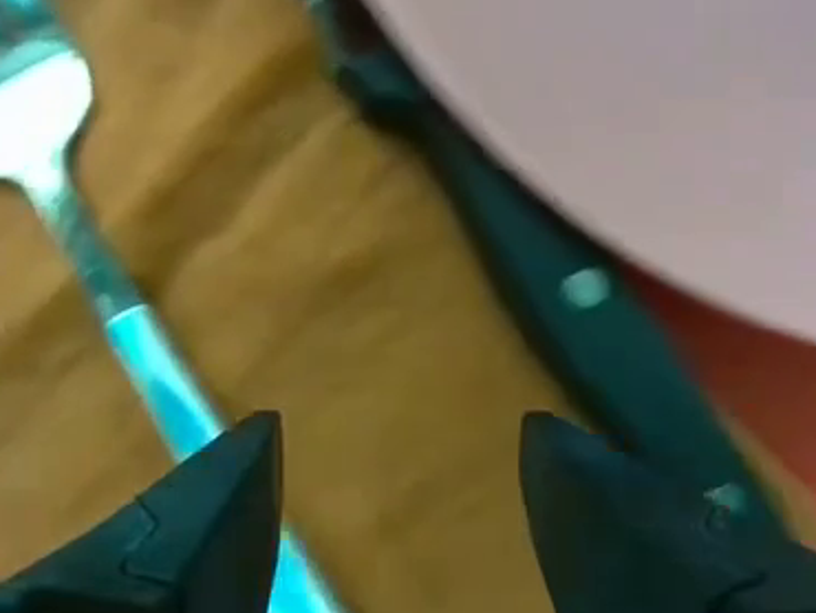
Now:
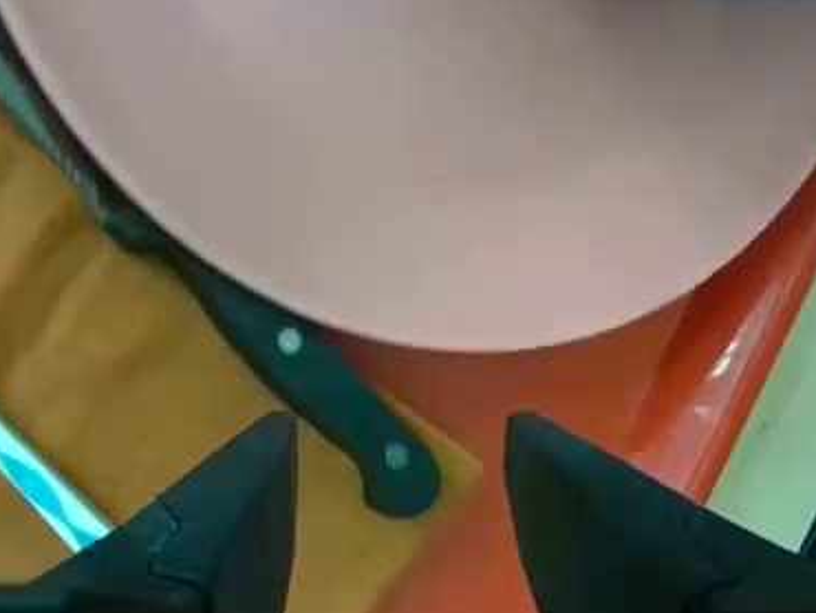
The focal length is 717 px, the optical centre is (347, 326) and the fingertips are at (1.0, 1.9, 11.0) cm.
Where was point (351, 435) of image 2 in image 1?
[654, 446]
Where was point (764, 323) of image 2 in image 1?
out of view
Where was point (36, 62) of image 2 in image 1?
out of view
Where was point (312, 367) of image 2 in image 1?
[611, 335]
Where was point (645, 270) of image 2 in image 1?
out of view
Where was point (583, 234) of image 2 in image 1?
out of view
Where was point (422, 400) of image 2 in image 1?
[779, 424]
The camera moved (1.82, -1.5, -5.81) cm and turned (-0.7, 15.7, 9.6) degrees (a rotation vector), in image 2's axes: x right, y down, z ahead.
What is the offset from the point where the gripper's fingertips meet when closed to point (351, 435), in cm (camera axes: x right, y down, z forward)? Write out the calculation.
Match in image 1: (654, 446)
Lens distortion: small
Without the rotation = (654, 446) rotated by (0.7, -15.7, -9.6) degrees = (455, 395)
Disparity in x = 455 - 351 = 104 px
Pixels from centre = 455 - 347 = 108 px
Depth = (focal length * move right - pixels from centre * move ahead) / disparity = (717 * 1.82 - 108 * (-5.81)) / 104 = (1304.94 - (-627.48)) / 104 = 1932.42 / 104 = 18.6 cm
Right of the camera = (x - centre x) * depth / focal length = (351 - 347) * 18.6 / 717 = 0.1 cm
Down from the camera = (y - centre y) * depth / focal length = (435 - 326) * 18.6 / 717 = 2.8 cm
From the fingertips = (right, down, depth) - fingertips = (0.1, 2.8, 18.6) - (1.0, 1.9, 11.0) = (-0.9, 0.9, 7.6) cm
Between the fingers? no
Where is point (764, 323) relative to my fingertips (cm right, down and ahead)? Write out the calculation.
Match in image 1: out of view, so can't triangulate
Depth by eye ~ 22.4 cm
Right of the camera ~ 13.2 cm
Down from the camera ~ -0.1 cm
From the fingertips = (right, down, depth) - fingertips = (13.2, -0.1, 22.4) - (1.0, 1.9, 11.0) = (12.2, -2.0, 11.4) cm
Between the fingers? no
